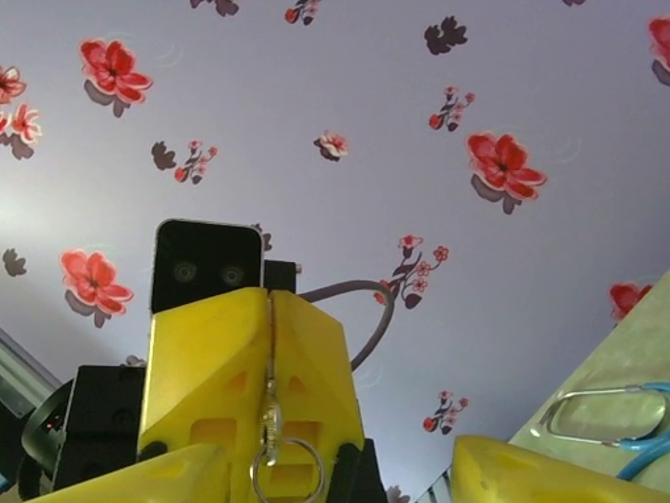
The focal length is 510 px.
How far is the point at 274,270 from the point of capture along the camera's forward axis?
0.210 metres

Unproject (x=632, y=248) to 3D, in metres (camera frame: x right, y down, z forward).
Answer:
(0.396, -0.004, 0.682)

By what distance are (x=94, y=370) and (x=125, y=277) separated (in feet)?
1.966

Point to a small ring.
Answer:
[287, 476]

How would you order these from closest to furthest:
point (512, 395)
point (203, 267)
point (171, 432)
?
point (171, 432) < point (203, 267) < point (512, 395)

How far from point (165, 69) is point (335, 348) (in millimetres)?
705

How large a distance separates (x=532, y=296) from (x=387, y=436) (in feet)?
0.900

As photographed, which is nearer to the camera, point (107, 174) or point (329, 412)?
point (329, 412)

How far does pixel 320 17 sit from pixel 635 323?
55.6 centimetres

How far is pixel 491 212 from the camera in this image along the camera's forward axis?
2.277 feet

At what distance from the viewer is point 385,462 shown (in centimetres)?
70.6

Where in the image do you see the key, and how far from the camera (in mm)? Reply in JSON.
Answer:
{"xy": [273, 394], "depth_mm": 105}

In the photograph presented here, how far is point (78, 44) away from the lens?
73.1 cm

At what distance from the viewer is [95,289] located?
0.726 metres

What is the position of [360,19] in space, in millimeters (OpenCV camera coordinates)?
(34, -317, 704)

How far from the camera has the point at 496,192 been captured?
0.694 metres

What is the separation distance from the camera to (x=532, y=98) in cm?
68.9

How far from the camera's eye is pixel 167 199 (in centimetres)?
72.2

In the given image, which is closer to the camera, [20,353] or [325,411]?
[325,411]
